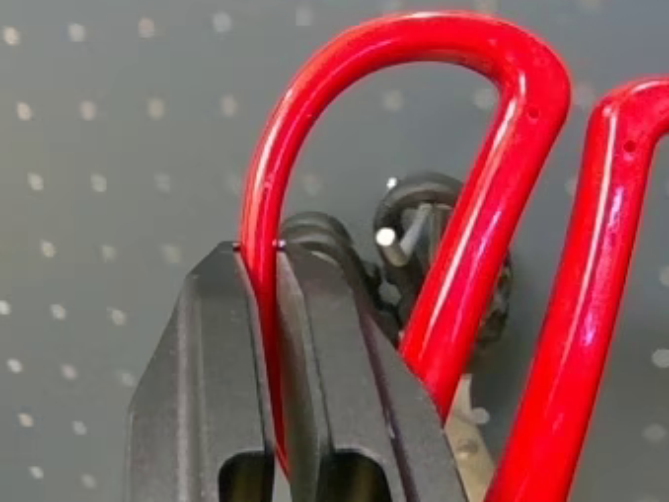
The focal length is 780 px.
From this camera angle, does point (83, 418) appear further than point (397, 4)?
Yes

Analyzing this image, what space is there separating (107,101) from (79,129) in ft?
0.046

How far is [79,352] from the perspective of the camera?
0.266 meters

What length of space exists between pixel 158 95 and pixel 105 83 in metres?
0.018

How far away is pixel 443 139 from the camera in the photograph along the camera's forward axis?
216 millimetres

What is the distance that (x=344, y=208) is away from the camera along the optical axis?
0.747 ft

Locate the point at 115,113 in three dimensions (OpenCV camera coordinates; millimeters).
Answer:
(-68, -42, 234)

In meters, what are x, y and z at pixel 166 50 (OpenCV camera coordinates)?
(-0.050, -0.059, 0.224)

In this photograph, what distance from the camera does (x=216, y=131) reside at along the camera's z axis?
0.751ft

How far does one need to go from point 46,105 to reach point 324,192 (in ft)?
0.307

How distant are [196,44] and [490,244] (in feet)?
0.456

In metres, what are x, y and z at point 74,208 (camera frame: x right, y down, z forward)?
(-0.086, -0.014, 0.248)

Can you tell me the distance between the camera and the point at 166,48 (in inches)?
8.81

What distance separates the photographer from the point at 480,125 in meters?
0.213

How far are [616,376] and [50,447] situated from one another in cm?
19.8

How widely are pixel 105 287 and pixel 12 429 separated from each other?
79 mm

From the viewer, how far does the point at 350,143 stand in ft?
0.728

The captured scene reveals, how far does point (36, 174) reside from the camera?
0.247 meters

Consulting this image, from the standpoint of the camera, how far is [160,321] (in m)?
0.255
